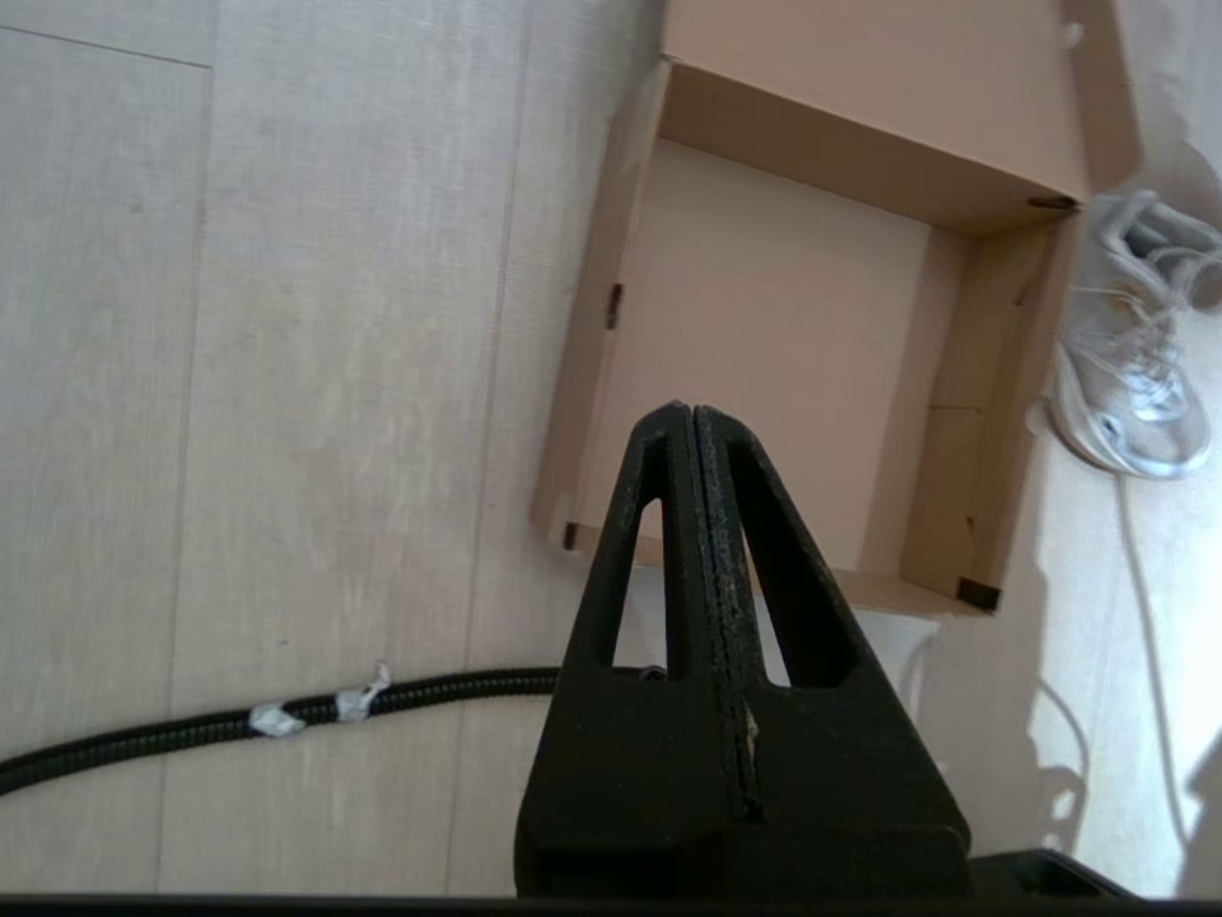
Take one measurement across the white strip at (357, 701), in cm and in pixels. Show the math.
True size ≈ 4.5 cm
Edge pixels: (337, 717), (389, 676)
Size in the image = √((389 − 337)² + (717 − 676)²) = 66 px
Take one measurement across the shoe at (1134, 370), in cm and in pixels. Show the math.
True size ≈ 22.0 cm
Edge pixels: (1102, 466), (1188, 217)
Size in the image = √((1188 − 1102)² + (466 − 217)²) = 263 px
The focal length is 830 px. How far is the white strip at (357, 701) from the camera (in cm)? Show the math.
Distance = focal length × true size ÷ size in the image = 830 × 4.5 ÷ 66 = 56.6 cm
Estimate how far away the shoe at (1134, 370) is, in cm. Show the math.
Distance = focal length × true size ÷ size in the image = 830 × 22.0 ÷ 263 = 69.4 cm
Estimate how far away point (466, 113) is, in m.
0.588
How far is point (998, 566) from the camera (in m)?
0.598
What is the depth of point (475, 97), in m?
0.588
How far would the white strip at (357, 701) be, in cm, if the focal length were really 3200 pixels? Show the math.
Distance = focal length × true size ÷ size in the image = 3200 × 4.5 ÷ 66 = 218.2 cm
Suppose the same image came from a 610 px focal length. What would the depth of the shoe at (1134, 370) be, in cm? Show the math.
Distance = focal length × true size ÷ size in the image = 610 × 22.0 ÷ 263 = 51.0 cm
